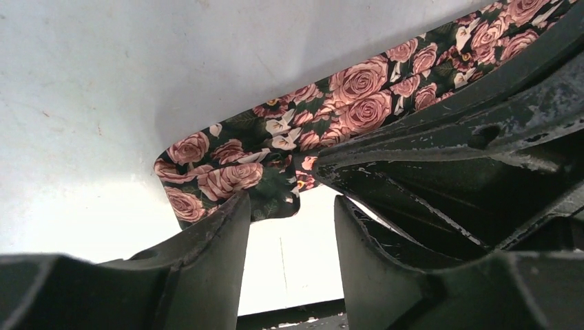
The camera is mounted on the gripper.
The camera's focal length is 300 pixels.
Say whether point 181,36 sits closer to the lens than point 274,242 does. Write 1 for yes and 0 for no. 1
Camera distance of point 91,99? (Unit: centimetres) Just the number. 12.8
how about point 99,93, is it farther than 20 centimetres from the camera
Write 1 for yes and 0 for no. 0
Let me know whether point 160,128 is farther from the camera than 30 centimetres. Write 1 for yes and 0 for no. 0
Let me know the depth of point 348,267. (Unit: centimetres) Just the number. 10.4
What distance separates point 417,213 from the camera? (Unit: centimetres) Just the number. 12.7
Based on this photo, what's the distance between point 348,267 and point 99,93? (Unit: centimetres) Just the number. 12.7
